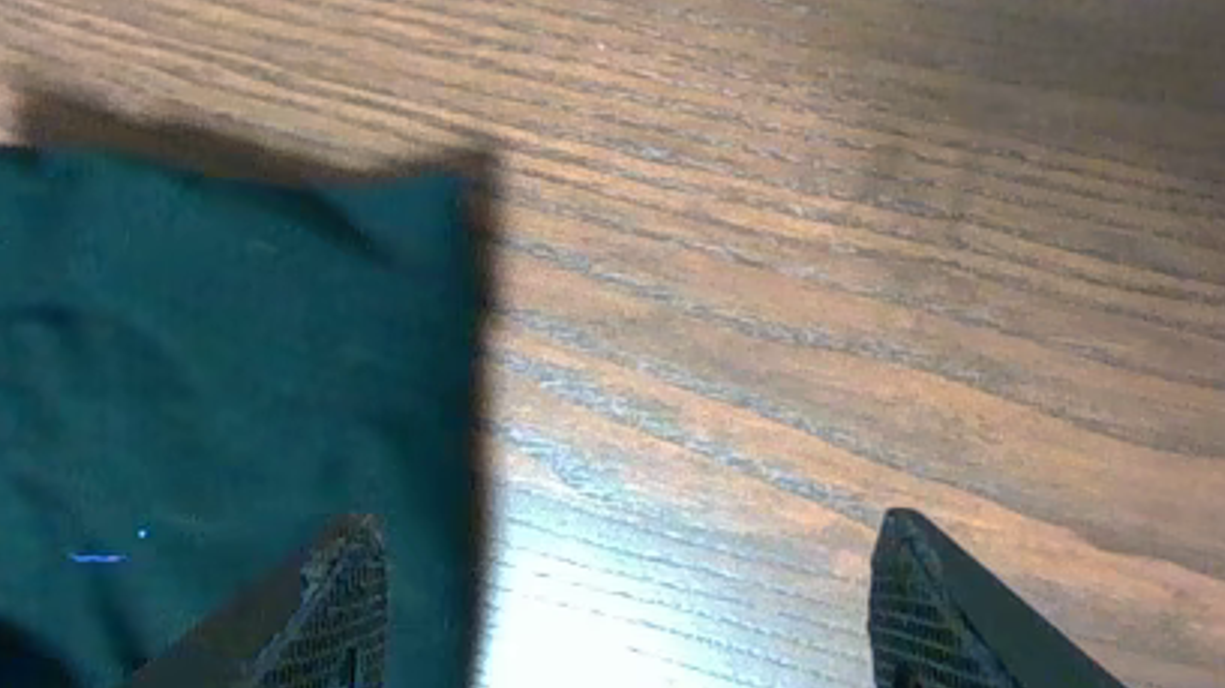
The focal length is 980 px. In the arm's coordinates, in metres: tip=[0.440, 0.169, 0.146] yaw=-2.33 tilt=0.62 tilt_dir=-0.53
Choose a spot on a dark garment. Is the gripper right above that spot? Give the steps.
Dark garment: at (52, 362)
Going straight down, the gripper lands at: (725, 477)
Offset right in the image: about -0.190 m
Offset up in the image: about 0.028 m
Image right, in the arm's axes = (cos(yaw), sin(yaw)) = (cos(-2.33), sin(-2.33)) = (-0.688, -0.725)
Image up, in the arm's axes = (-sin(yaw), cos(yaw)) = (0.725, -0.688)
Move = offset right * image right + offset up * image up = -0.190 * (-0.688, -0.725) + 0.028 * (0.725, -0.688) = (0.151, 0.118) m
New position = tip + move = (0.440, 0.169) + (0.151, 0.118) = (0.591, 0.287) m
Length of the move = sqrt(0.151^2 + 0.118^2) = 0.192 m
Lined up (within 0.02 m)? 0.192 >= 0.02, so no
